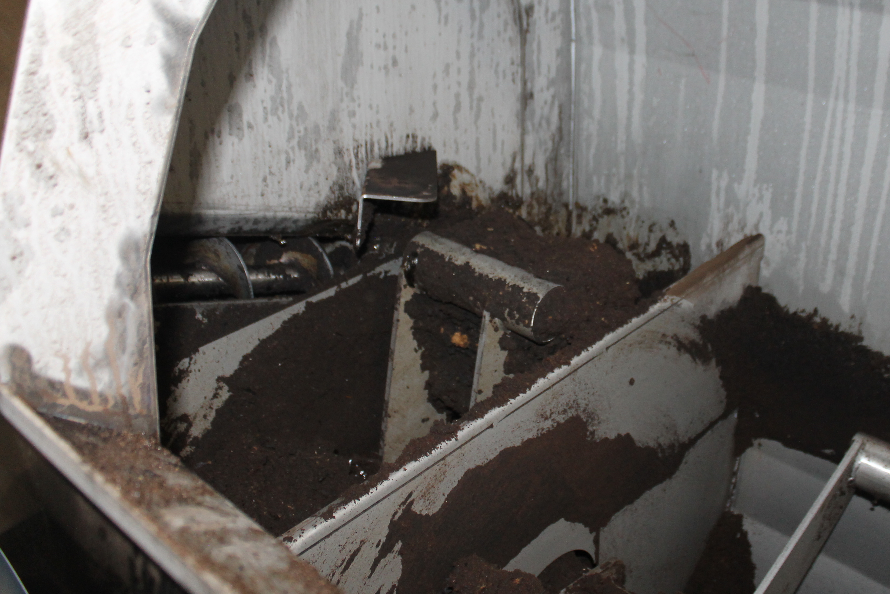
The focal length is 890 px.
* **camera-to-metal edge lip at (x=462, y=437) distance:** 689 mm.
